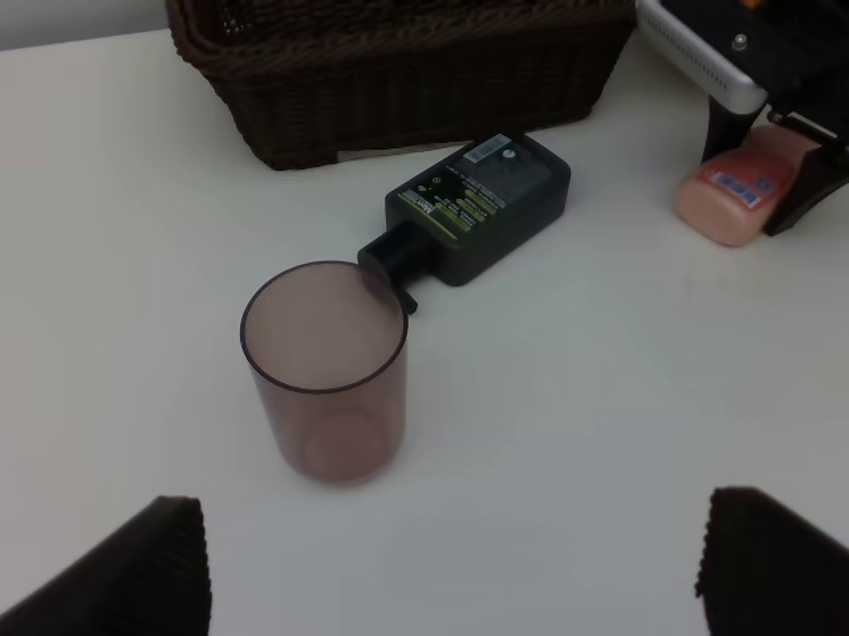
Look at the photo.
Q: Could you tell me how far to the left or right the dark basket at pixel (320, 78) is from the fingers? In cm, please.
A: Left 6.5 centimetres
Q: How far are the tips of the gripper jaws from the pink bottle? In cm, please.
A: ~40.5 centimetres
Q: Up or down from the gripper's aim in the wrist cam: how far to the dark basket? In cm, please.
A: Up 2.3 centimetres
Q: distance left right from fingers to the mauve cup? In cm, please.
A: Left 5.2 centimetres
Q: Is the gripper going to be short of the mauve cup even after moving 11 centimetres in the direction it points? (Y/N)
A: Y
